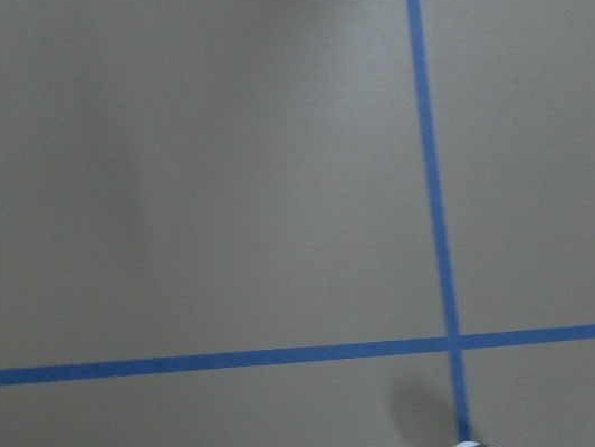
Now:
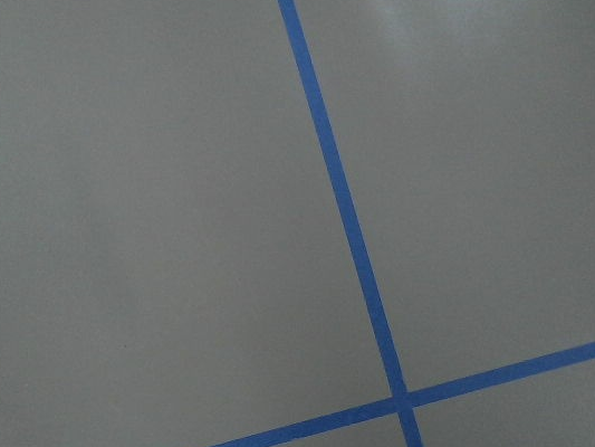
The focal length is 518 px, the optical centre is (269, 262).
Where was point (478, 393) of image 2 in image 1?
out of view
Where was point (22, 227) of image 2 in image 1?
out of view
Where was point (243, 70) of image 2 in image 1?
out of view
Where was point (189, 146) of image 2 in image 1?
out of view
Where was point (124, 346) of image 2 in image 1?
out of view
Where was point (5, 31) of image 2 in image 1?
out of view
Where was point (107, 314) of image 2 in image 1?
out of view
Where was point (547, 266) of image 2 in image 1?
[48, 285]
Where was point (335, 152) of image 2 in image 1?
out of view
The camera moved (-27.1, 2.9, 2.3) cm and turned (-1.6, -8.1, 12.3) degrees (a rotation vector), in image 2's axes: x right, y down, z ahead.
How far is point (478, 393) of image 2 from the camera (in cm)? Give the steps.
Same point in image 1: out of view, so can't triangulate
Depth ≈ 33.5 cm
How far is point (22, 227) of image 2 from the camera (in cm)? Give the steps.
Same point in image 1: out of view, so can't triangulate
Depth ≈ 35.2 cm
